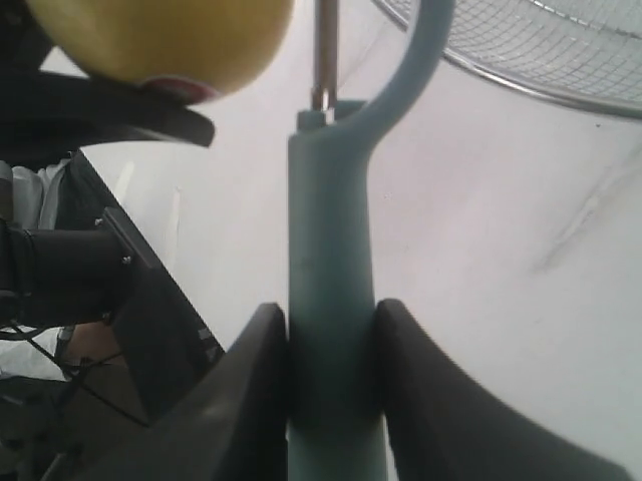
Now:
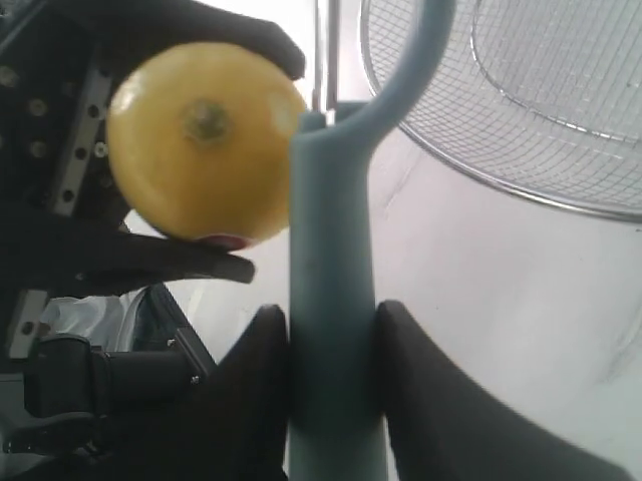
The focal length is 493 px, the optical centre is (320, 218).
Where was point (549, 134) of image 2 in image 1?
[525, 16]
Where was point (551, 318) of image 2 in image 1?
[501, 210]
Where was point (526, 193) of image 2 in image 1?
[498, 78]
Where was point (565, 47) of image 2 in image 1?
out of view
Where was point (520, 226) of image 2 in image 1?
[482, 116]
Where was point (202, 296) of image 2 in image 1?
[132, 174]
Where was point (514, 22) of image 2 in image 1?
out of view
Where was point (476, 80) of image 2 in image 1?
out of view
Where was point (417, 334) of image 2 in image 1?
on the gripper
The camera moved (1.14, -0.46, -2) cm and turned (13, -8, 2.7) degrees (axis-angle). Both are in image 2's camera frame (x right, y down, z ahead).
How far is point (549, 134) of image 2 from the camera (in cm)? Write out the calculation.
Same point in image 1: (525, 16)
Lens distortion: small
With the camera's turn undone = (525, 16) rotated by (-13, 8, -2.7) degrees = (586, 118)
Shift in x = 586 - 549 = 37 px
Pixels from centre = 586 - 320 = 266 px
Depth = (focal length * move right - pixels from centre * move ahead) / shift = (493 * 1.14 - 266 * (-2)) / 37 = (562.02 - (-532)) / 37 = 1094.02 / 37 = 29.6 cm
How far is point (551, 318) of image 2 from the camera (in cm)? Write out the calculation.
Same point in image 1: (501, 210)
Lens distortion: small
With the camera's turn undone = (501, 210) rotated by (-13, 8, -2.7) degrees = (591, 316)
Shift in x = 591 - 551 = 40 px
Pixels from centre = 591 - 320 = 271 px
Depth = (focal length * move right - pixels from centre * move ahead) / shift = (493 * 1.14 - 271 * (-2)) / 40 = (562.02 - (-542)) / 40 = 1104.02 / 40 = 27.6 cm
